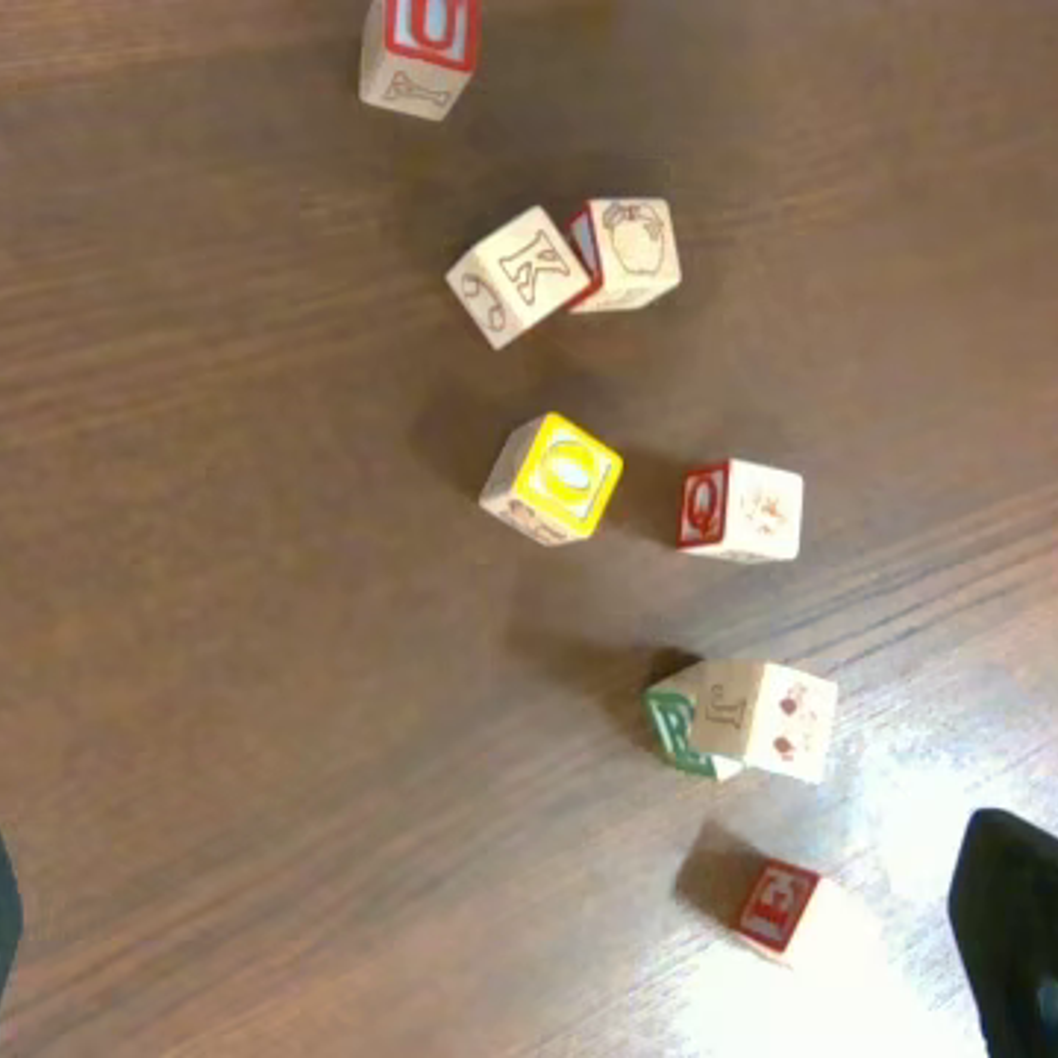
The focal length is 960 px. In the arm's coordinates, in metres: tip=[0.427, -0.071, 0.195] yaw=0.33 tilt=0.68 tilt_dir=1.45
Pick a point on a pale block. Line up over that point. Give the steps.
Pale block: at (518, 277)
Where the gripper would land: (255, 735)
Gap right in the picture ~ 0.071 m
Gap up in the picture ~ 0.144 m
Picture right, in the arm's axes = (cos(yaw), sin(yaw)) = (cos(0.33), sin(0.33)) = (0.946, 0.324)
Picture up, in the arm's axes = (-sin(yaw), cos(yaw)) = (-0.324, 0.946)
Move = gap right * picture right + gap up * picture up = 0.071 * (0.946, 0.324) + 0.144 * (-0.324, 0.946) = (0.021, 0.159) m
New position = tip + move = (0.427, -0.071) + (0.021, 0.159) = (0.448, 0.088) m
Length of the move = sqrt(0.021**2 + 0.159**2) = 0.160 m
Lined up already (within 0.02 m)? 0.160 >= 0.02, so no
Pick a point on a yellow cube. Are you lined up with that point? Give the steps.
Yellow cube: at (551, 486)
Where the gripper would land: (255, 735)
Gap right in the picture ~ 0.083 m
Gap up in the picture ~ 0.077 m
Picture right, in the arm's axes = (cos(yaw), sin(yaw)) = (cos(0.33), sin(0.33)) = (0.946, 0.324)
Picture up, in the arm's axes = (-sin(yaw), cos(yaw)) = (-0.324, 0.946)
Move = gap right * picture right + gap up * picture up = 0.083 * (0.946, 0.324) + 0.077 * (-0.324, 0.946) = (0.054, 0.100) m
New position = tip + move = (0.427, -0.071) + (0.054, 0.100) = (0.481, 0.029) m
Length of the move = sqrt(0.054**2 + 0.100**2) = 0.114 m
Lined up (within 0.02 m)? 0.114 >= 0.02, so no
